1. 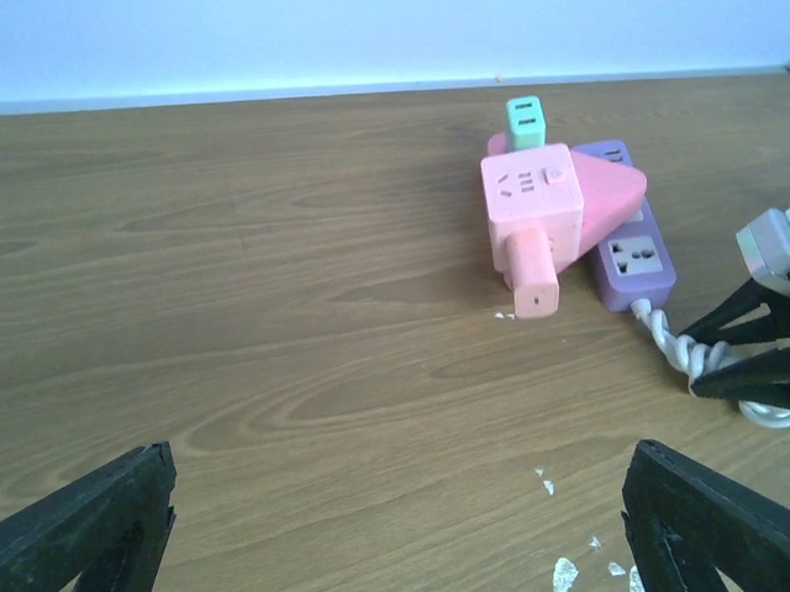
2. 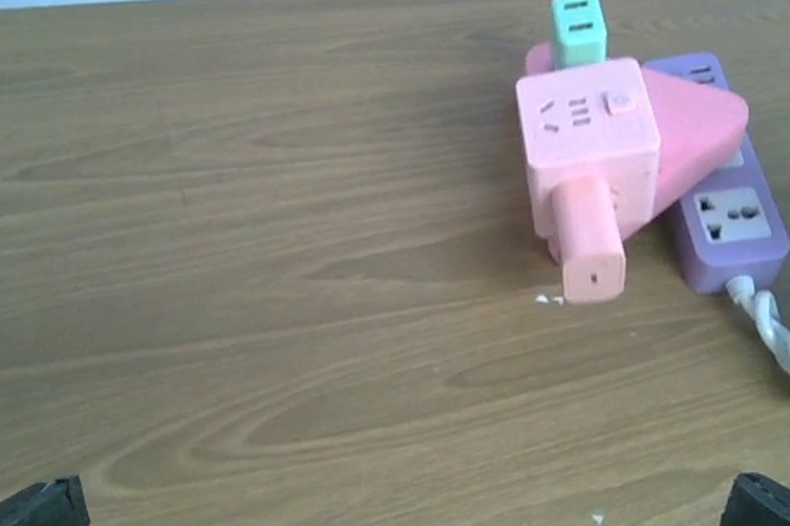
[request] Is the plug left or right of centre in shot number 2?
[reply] right
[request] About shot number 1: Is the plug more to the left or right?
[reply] right
